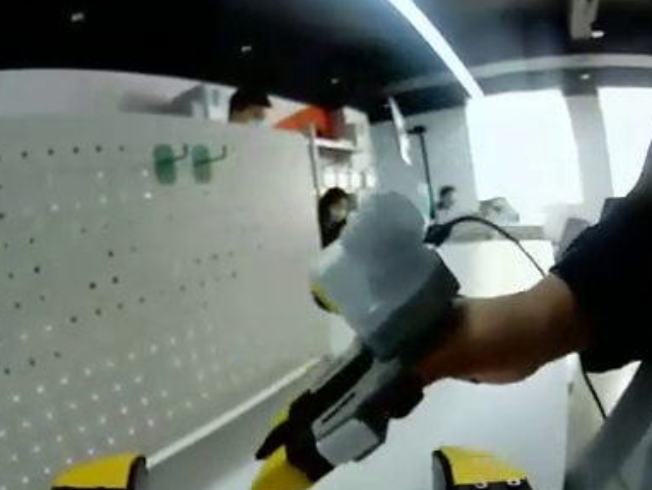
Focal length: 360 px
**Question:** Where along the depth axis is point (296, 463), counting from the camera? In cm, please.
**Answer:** around 18.8 cm

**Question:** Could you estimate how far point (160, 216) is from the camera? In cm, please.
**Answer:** around 35.0 cm

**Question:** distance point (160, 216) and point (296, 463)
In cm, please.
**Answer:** around 27.7 cm

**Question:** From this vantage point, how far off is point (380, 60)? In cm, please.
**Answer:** around 405.3 cm

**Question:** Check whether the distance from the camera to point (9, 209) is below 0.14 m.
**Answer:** no

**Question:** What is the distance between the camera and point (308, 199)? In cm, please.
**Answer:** around 57.2 cm

